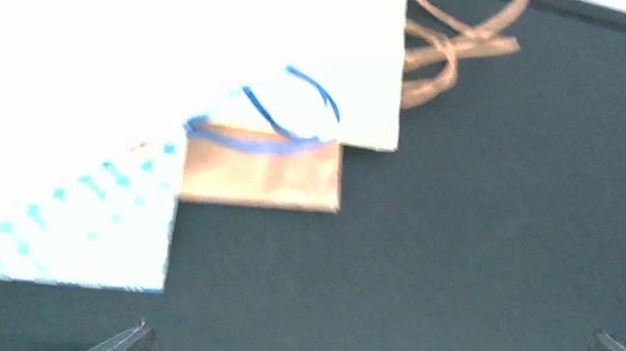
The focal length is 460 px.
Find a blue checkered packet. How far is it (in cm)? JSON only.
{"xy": [96, 232], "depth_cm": 27.6}
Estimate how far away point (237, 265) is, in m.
0.305
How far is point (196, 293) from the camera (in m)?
0.295
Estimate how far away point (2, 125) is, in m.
0.272
